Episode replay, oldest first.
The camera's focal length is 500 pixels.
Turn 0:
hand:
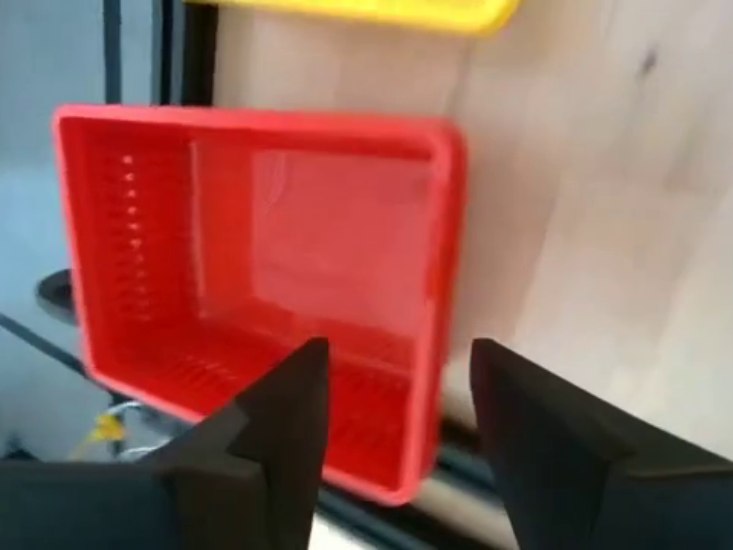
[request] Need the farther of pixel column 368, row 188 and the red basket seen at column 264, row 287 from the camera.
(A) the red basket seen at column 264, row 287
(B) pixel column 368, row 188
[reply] A
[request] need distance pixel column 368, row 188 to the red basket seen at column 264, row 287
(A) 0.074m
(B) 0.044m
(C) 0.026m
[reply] A
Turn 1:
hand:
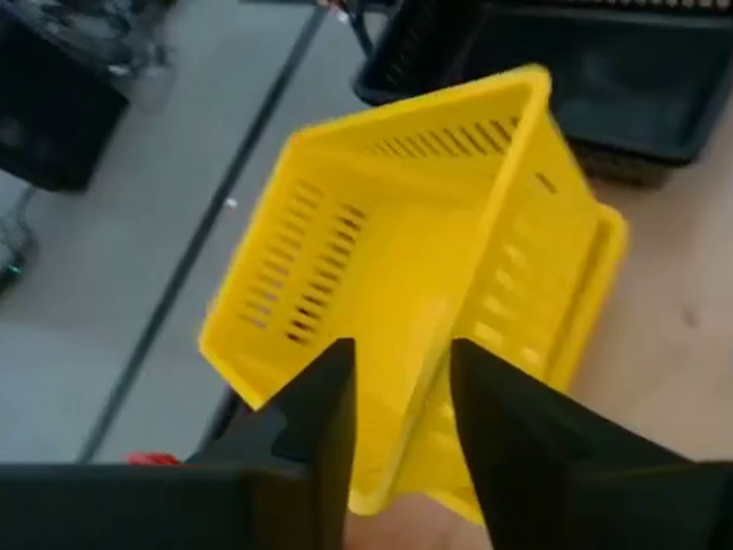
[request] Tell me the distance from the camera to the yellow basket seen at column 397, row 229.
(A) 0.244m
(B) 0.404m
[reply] A
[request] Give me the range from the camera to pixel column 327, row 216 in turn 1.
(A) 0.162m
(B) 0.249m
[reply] B
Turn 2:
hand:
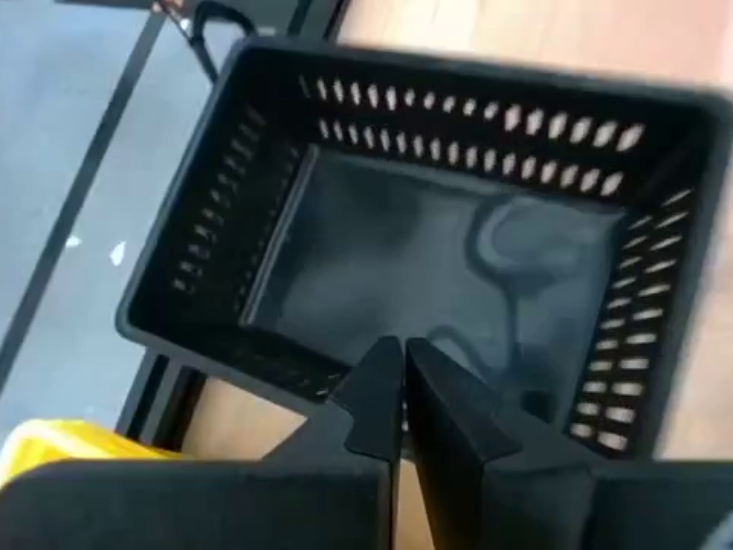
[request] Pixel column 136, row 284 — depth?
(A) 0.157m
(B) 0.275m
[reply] A
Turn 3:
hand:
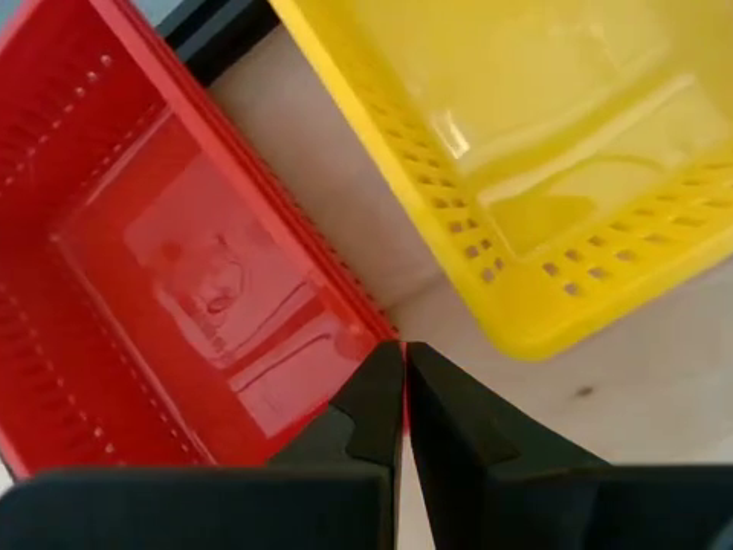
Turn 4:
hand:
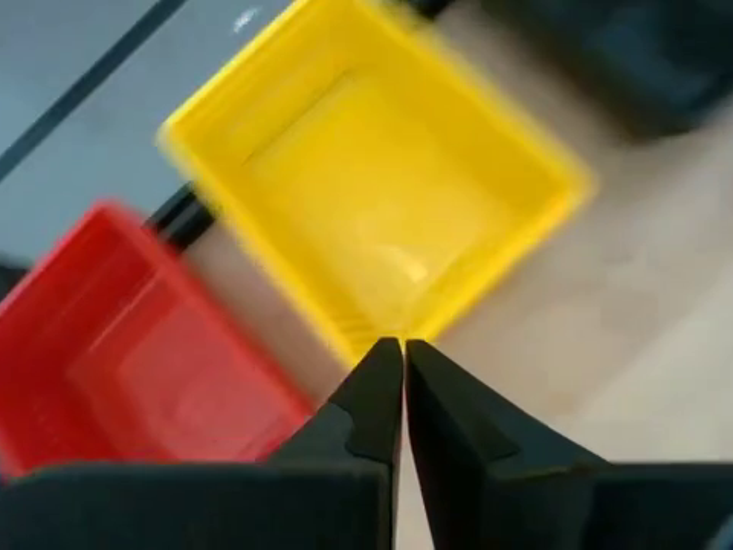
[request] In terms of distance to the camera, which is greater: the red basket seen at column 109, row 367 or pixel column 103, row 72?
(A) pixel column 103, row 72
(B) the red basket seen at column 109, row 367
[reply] A
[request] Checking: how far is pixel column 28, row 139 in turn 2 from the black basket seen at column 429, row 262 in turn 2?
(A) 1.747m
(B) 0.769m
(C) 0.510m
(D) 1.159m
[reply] A
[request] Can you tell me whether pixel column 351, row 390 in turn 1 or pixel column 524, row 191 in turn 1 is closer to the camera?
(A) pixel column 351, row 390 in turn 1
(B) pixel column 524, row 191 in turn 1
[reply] A
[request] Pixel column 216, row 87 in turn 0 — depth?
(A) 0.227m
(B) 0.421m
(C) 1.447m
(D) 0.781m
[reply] A
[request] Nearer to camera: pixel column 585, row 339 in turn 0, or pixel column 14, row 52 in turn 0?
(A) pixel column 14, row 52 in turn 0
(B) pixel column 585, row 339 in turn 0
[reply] B
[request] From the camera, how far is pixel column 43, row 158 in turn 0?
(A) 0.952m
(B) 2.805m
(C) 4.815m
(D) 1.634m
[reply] D
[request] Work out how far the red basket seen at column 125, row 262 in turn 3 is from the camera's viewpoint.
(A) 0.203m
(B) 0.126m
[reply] A
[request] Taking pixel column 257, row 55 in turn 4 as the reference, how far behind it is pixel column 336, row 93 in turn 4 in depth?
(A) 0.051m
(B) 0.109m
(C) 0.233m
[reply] A
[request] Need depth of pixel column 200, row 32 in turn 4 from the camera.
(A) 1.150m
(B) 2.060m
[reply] A
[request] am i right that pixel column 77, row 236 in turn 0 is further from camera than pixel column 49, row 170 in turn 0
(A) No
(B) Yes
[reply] A
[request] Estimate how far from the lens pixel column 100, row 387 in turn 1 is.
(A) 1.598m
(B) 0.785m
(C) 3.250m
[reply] A
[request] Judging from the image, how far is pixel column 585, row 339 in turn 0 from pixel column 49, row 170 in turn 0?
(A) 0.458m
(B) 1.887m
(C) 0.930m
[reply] B
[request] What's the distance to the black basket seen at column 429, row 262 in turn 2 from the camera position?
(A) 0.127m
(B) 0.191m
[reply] B
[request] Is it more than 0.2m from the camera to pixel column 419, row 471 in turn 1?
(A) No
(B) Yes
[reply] A
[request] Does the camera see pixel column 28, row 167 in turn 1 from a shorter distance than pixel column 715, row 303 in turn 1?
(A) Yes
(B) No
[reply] B
